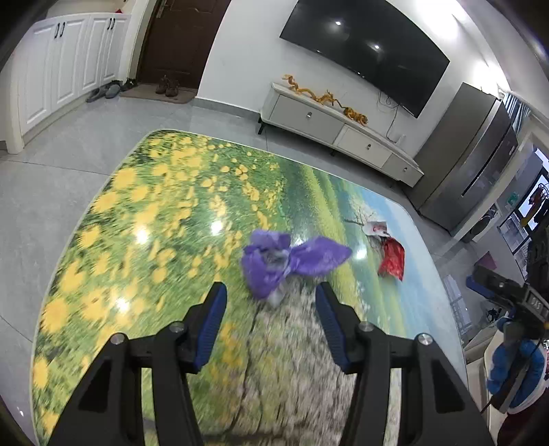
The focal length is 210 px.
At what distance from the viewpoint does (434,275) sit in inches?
12.81

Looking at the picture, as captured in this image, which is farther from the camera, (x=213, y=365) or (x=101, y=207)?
(x=101, y=207)

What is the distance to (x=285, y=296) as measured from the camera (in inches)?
7.47

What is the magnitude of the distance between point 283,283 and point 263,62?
71.89 inches

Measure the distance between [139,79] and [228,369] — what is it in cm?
286.4

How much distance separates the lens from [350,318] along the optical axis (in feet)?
0.275

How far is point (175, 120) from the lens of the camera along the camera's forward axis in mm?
1295

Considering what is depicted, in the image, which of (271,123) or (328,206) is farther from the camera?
(271,123)

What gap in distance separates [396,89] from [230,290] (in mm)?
2205

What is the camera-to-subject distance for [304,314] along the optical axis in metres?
0.184

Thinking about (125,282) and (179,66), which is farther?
(179,66)

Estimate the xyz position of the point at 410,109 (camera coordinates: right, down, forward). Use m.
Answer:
(1.407, -1.232, 1.521)

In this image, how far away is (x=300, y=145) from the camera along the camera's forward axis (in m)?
1.715

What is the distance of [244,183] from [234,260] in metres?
0.123

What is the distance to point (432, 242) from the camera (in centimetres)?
166.7

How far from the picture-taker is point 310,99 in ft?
4.714

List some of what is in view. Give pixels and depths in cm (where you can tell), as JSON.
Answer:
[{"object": "counter", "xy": [144, 220], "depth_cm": 18.3}, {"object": "red foil wrapper", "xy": [393, 261], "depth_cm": 25.5}, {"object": "small white scrap", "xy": [376, 228], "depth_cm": 31.2}, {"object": "blue glove", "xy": [529, 374]}, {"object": "crumpled purple wrapper", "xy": [285, 262], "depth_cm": 16.8}]

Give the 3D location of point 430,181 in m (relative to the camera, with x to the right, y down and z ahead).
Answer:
(1.744, -0.551, 1.796)
